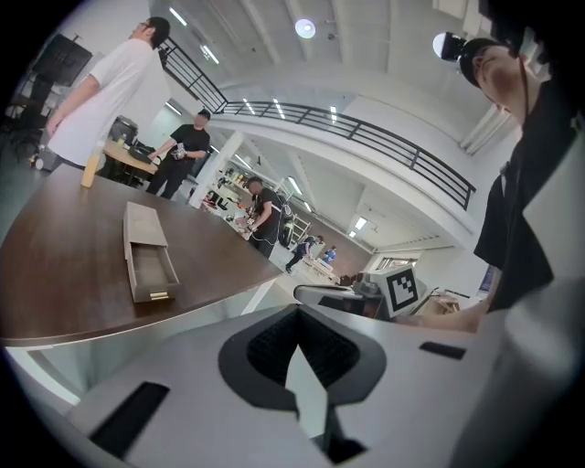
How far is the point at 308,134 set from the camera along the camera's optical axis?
7.249ft

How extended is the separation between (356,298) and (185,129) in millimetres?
2514

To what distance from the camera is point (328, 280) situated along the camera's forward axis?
16.796ft

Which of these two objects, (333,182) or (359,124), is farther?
(333,182)

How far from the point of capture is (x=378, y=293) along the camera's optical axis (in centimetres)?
18.1

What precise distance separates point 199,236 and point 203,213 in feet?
1.423

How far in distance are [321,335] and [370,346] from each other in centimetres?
3.5

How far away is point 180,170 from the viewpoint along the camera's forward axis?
149.2 cm

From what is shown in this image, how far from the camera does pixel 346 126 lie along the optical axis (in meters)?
2.316

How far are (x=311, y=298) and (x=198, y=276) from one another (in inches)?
16.51

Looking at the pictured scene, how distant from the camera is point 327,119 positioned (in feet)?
8.001

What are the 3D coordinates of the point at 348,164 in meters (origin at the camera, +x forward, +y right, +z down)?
(2.004, 0.874, -1.159)

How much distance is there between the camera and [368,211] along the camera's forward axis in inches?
140.34

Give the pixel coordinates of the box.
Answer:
[142, 229]

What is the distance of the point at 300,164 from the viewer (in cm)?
346.5

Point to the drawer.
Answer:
(153, 273)

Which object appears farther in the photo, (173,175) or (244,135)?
(244,135)

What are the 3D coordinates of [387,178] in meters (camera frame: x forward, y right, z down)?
(1.808, 1.422, -0.879)

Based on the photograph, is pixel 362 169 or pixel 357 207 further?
pixel 357 207
